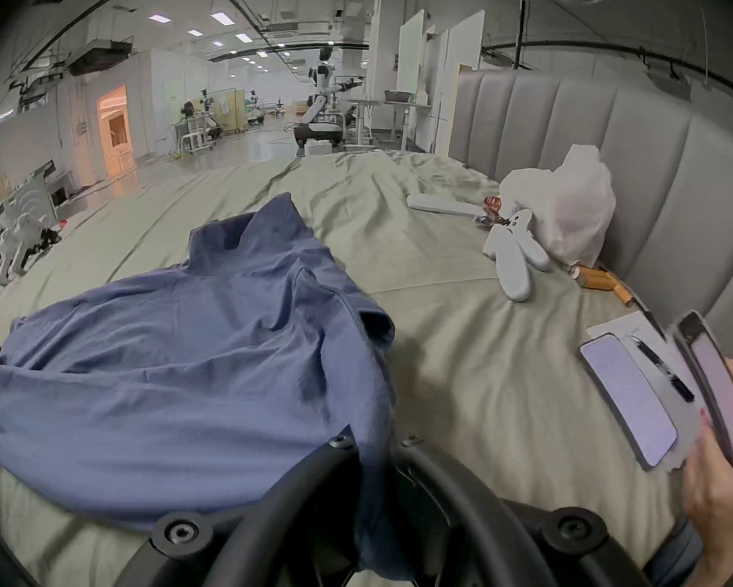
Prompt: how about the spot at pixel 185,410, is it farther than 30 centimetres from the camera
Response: nope

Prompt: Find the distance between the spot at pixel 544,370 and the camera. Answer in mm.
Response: The spot at pixel 544,370 sits about 211 millimetres away.

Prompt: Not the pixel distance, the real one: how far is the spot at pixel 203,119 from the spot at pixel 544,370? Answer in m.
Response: About 7.179 metres, straight-line.

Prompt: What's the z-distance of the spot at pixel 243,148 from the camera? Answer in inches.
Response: Somewhere near 159.7 inches.

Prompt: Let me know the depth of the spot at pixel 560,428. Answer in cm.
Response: Somewhere near 16.4 centimetres.

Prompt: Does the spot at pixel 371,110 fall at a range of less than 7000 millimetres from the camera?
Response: yep

